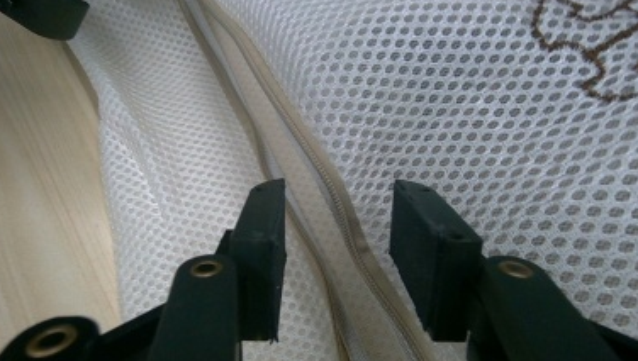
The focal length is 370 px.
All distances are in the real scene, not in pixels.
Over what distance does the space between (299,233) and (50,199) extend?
12.0 centimetres

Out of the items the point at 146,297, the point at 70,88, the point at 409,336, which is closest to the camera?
the point at 409,336

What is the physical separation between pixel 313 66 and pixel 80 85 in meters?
0.128

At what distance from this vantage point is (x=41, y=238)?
6.31 inches

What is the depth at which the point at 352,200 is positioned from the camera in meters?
0.152

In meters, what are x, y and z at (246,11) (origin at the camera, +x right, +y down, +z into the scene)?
(-0.037, -0.086, 0.187)

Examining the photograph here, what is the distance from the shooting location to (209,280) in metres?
0.065

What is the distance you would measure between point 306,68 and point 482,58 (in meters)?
0.078

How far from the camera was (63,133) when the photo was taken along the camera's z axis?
7.18 inches

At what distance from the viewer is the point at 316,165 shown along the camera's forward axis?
0.529 feet

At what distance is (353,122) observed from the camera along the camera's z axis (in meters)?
0.163

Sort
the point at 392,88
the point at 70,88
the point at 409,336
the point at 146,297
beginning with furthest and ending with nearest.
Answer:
the point at 70,88
the point at 392,88
the point at 146,297
the point at 409,336

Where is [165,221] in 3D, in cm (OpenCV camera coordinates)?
(-6.5, 1.7, 15.4)

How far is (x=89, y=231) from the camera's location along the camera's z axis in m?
0.161

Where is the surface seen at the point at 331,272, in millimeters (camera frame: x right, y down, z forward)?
(5, 35, 140)

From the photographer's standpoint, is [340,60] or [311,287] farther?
[340,60]

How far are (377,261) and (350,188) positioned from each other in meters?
0.036

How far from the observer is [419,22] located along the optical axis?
6.67 inches

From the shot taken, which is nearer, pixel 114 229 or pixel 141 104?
pixel 114 229

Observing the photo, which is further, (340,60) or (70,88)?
(70,88)

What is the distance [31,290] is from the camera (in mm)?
151

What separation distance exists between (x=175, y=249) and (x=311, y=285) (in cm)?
5.8

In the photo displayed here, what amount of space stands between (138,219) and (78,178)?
0.046m
